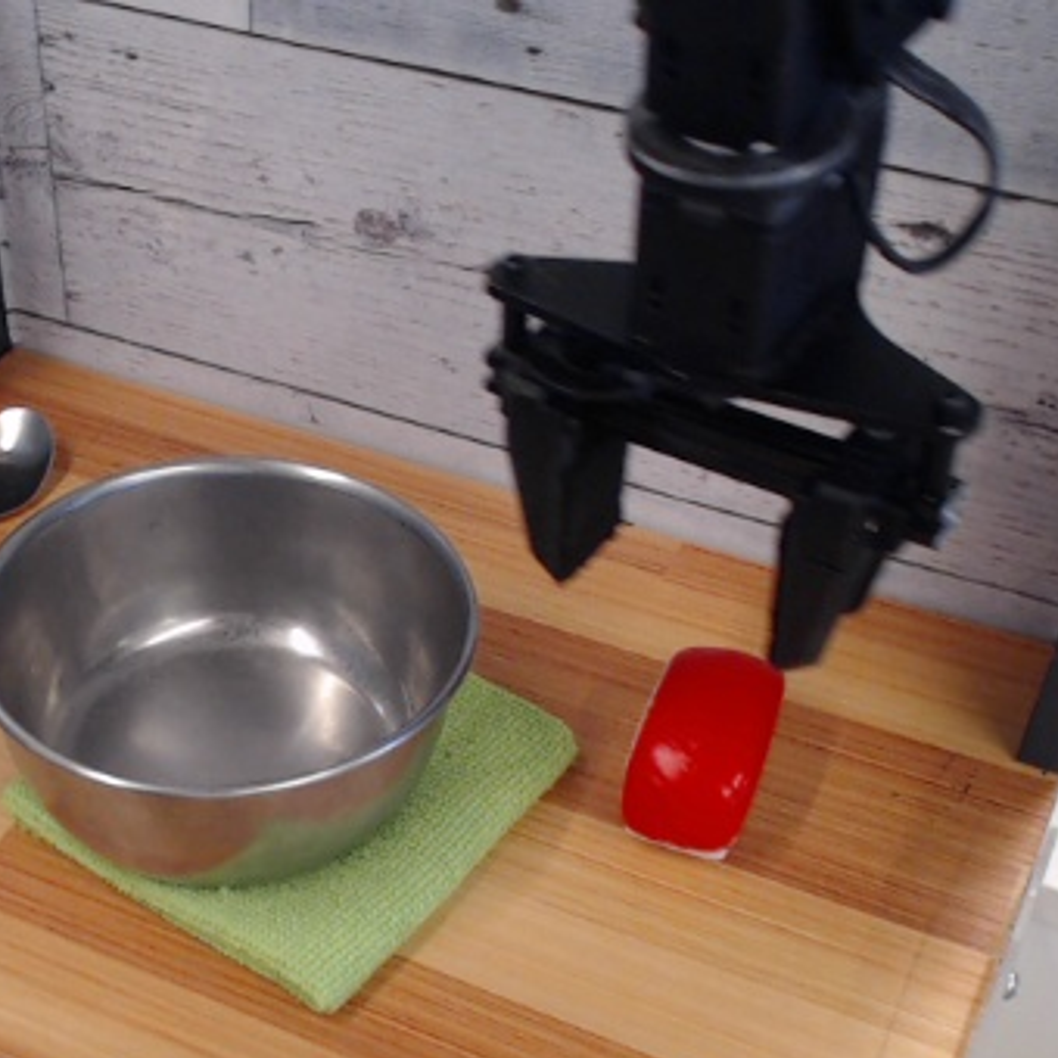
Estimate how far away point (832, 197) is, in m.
0.347
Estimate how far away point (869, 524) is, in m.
0.360
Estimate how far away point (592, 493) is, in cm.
41.5
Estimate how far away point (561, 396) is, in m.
0.387
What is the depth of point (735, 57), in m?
0.315
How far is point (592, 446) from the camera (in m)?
0.409
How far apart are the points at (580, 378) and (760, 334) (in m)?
0.051
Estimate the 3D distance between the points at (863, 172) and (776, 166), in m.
0.042
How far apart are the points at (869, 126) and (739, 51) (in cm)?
4.7
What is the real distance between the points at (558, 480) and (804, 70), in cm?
10.5
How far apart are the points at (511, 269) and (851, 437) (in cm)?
7.8
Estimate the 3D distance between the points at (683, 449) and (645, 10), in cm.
8.8
